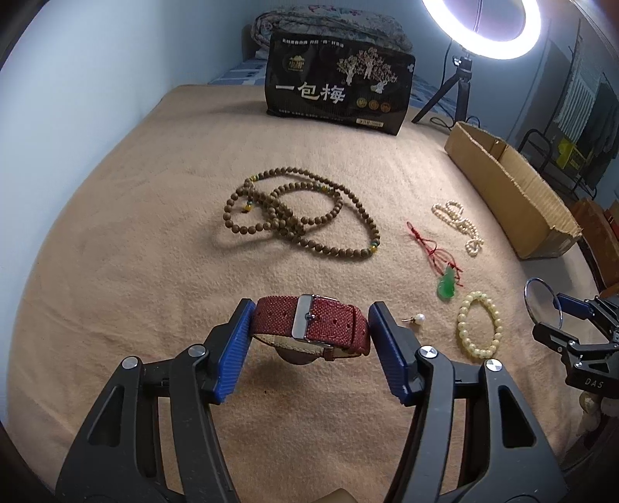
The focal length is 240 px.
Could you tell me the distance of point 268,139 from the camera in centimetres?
29.5

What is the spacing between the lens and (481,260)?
20.6 centimetres

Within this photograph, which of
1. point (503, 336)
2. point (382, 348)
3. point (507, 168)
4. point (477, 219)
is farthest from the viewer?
point (507, 168)

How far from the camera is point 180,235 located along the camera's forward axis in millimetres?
185

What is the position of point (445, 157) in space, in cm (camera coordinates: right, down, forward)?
(23.0, -14.9, 34.1)

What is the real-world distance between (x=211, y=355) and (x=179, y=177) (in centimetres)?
22.5

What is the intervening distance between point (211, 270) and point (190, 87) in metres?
0.500

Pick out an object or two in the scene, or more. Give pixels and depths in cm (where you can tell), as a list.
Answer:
- red woven watch (309,322): 8.9 cm
- tan blanket (135,240): 17.5 cm
- ring light (480,26)

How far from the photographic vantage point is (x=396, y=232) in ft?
0.707

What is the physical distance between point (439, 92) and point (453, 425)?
52.3 centimetres

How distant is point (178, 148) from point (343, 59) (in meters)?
0.279

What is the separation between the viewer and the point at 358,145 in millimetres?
314

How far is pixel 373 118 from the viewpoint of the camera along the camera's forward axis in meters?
0.341

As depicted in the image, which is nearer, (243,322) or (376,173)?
(243,322)

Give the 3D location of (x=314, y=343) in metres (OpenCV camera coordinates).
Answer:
(0.002, 0.039, 0.089)

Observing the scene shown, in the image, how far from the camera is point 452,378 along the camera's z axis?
0.188 feet

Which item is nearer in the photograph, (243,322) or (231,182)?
(243,322)

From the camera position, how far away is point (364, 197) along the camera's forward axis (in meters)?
0.241
